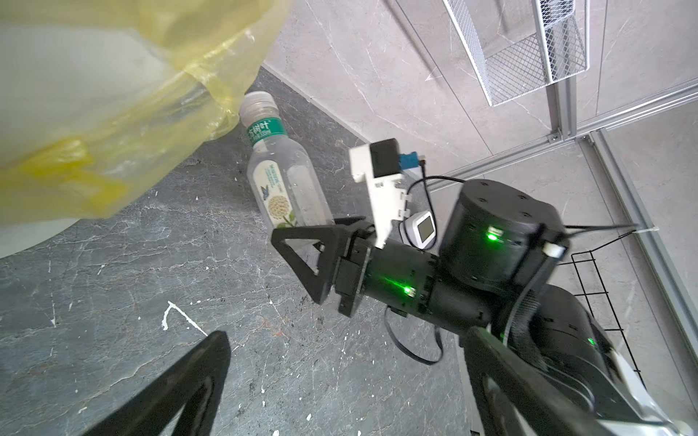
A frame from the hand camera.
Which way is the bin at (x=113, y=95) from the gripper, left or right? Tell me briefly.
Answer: Should be left.
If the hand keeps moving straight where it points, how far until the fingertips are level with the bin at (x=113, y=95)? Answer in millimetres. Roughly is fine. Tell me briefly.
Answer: Roughly 17 mm.
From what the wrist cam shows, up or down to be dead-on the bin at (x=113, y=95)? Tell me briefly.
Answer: In the picture, up.
